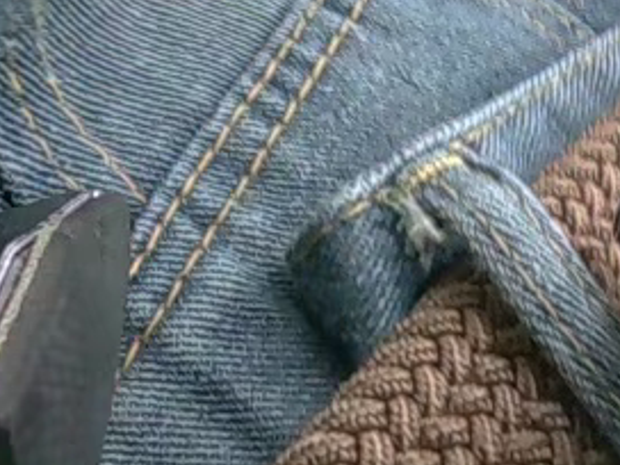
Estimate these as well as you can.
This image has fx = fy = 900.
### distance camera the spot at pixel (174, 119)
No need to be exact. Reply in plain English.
The camera is 112 mm from the spot at pixel (174, 119).

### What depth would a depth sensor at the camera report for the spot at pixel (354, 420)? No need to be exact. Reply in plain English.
It's roughly 88 mm from the lens.

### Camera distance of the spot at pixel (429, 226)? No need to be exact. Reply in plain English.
Close to 99 mm.

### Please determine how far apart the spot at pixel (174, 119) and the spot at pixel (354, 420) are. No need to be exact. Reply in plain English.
Around 46 mm, point to point.

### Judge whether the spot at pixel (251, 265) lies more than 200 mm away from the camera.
no

